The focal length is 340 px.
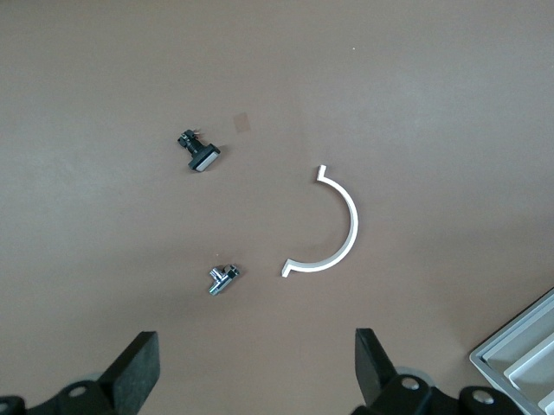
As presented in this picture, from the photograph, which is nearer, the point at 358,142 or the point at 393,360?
the point at 358,142

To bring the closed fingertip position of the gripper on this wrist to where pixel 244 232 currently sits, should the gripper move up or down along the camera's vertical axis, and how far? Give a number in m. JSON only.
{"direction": "up", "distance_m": 0.027}

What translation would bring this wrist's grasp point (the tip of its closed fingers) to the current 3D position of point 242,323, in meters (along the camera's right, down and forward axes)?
(-0.054, 0.134, 0.419)

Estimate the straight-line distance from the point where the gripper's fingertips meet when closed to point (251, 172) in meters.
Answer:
0.412

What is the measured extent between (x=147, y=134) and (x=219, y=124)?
0.119 meters

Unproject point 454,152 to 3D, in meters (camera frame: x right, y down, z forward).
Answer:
(0.289, -0.097, 0.550)

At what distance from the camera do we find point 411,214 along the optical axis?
56.2 centimetres

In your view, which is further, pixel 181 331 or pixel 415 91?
pixel 181 331

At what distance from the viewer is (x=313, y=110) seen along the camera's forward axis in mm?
543

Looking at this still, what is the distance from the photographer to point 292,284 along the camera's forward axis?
1.888 feet

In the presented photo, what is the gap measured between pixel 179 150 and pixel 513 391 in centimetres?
62.4

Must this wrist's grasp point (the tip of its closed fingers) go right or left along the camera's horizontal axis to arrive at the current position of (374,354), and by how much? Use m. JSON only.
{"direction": "right", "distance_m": 0.046}

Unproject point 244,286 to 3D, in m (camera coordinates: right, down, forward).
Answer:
(-0.060, 0.129, 0.576)

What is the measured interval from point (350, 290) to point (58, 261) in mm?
504

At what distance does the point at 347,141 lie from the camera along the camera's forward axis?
0.549 meters

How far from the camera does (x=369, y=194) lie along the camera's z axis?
55.8cm

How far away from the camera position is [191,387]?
0.596 meters

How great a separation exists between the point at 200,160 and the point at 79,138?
8.22 inches

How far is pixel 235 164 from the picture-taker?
55.3cm

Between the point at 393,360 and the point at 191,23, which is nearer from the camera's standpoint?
the point at 191,23

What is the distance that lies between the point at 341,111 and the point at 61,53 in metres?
0.461

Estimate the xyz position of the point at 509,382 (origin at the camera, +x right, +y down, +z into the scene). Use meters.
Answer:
(0.342, 0.255, 0.495)

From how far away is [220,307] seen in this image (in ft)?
1.903

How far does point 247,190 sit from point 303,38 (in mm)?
259

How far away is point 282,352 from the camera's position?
589 millimetres
